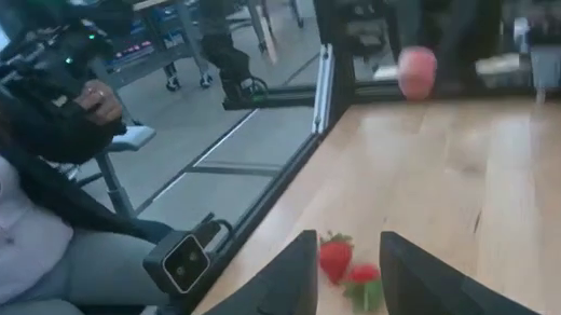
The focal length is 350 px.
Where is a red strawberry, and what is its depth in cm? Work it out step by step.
Location: (336, 246)
Edge pixels: (331, 281), (338, 234)
Span in pixels = √((338 − 331)² + (281 − 234)²) = 48 px
True span ≈ 4.2 cm
Distance = focal length × true span ÷ span in pixels = 350 × 4.2 ÷ 48 = 30.6 cm
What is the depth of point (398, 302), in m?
0.087
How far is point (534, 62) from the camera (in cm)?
54.2
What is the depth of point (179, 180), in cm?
265.6
